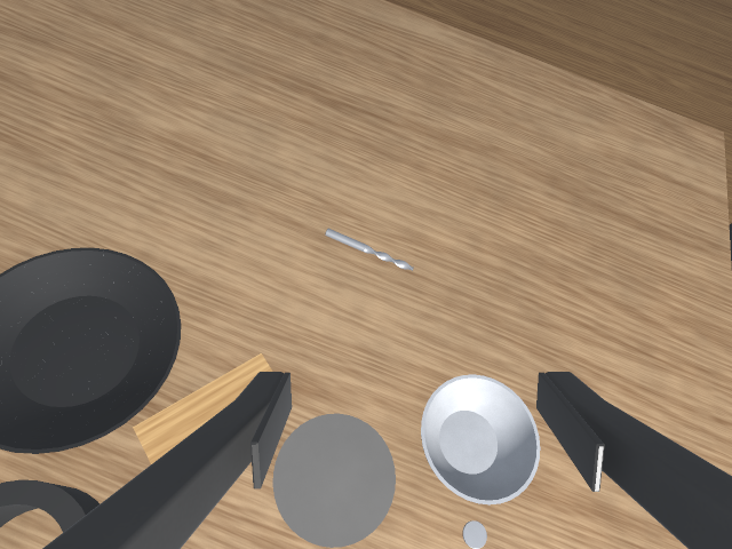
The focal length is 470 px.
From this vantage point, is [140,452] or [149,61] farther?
[149,61]

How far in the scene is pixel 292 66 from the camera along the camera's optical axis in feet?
1.99

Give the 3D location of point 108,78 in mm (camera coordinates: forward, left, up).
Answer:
(545, 300, 228)

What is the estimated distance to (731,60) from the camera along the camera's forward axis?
6.624ft

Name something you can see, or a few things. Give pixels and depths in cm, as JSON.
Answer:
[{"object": "block", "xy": [195, 410], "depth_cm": 35.6}, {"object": "coin", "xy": [475, 534], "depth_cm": 37.9}, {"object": "bowl", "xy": [480, 439], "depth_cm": 41.4}, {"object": "coaster", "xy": [334, 480], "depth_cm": 37.8}, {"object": "plate", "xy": [80, 347], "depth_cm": 39.5}]

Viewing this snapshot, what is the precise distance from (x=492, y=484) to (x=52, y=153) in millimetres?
532

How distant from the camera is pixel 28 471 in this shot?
0.35 m

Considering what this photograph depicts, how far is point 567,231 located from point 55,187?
554 millimetres

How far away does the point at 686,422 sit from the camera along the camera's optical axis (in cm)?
45.9

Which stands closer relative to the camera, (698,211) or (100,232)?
(100,232)

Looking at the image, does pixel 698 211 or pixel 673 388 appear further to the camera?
pixel 698 211

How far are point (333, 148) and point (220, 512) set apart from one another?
39.0cm

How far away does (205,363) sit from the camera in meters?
0.41

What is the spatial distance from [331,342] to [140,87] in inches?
14.96

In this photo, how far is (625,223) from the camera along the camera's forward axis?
0.57 meters

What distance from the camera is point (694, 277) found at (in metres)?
0.55

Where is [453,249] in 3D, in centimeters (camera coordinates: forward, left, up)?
(51.0, -9.5, 2.7)

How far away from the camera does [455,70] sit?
65.6cm
